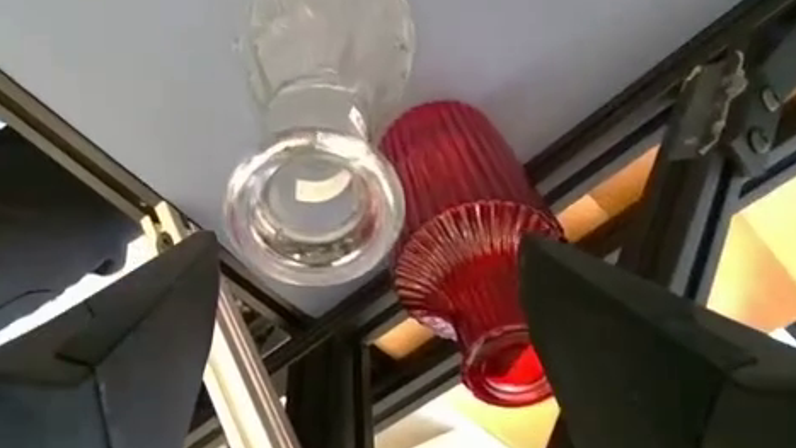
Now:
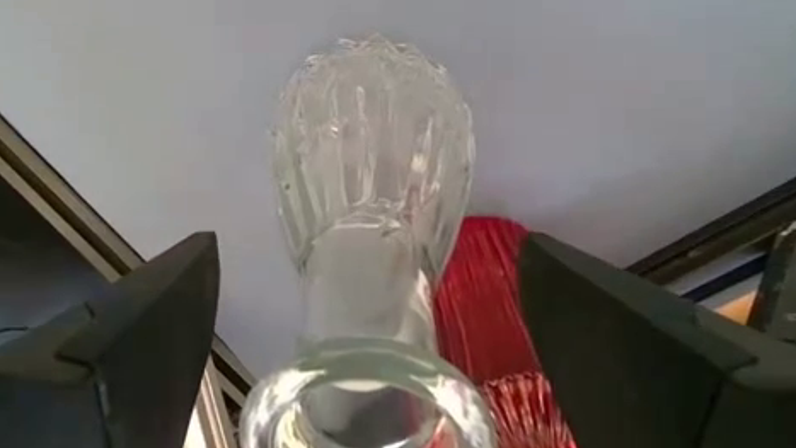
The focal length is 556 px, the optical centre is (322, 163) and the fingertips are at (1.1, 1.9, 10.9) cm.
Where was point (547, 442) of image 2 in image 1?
[484, 246]
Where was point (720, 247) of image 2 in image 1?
[638, 101]
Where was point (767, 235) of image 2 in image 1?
[676, 83]
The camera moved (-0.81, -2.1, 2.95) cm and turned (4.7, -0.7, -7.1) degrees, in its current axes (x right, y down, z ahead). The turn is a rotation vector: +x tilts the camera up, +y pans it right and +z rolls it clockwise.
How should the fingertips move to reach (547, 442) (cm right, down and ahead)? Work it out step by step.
In image 1: (484, 246)
Lens distortion: small
Corrected for the turn = (484, 246) rotated by (-4.7, 0.7, 7.1) degrees = (480, 314)
Disparity in y = 314 - 442 = -128 px
Pixels from centre = 314 - 163 = 151 px
Depth = (focal length * move down - pixels from centre * move ahead) / disparity = (556 * (-2.1) - 151 * 2.95) / (-128) = (-1167.6 - 445.45) / (-128) = -1613.05 / (-128) = 12.6 cm
Right of the camera = (x - centre x) * depth / focal length = (547 - 322) * 12.6 / 556 = 5.1 cm
Down from the camera = (y - centre y) * depth / focal length = (442 - 163) * 12.6 / 556 = 6.3 cm
Offset = (right, down, depth) - fingertips = (5.1, 6.3, 12.6) - (1.1, 1.9, 10.9) = (4.0, 4.4, 1.7) cm
Is that point where the fingertips would close? no
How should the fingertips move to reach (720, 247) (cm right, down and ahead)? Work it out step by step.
In image 1: (638, 101)
Lens distortion: small
Corrected for the turn = (638, 101) rotated by (-4.7, 0.7, 7.1) degrees = (649, 186)
Disparity in x = 649 - 720 = -71 px
Pixels from centre = 649 - 322 = 327 px
Depth = (focal length * move right - pixels from centre * move ahead) / disparity = (556 * (-0.81) - 327 * 2.95) / (-71) = (-450.36 - 964.65) / (-71) = -1415.01 / (-71) = 19.9 cm
Right of the camera: about 14.4 cm
Down from the camera: about 3.1 cm
Offset = (right, down, depth) - fingertips = (14.4, 3.1, 19.9) - (1.1, 1.9, 10.9) = (13.3, 1.2, 9.0) cm
Is that point where the fingertips would close? no
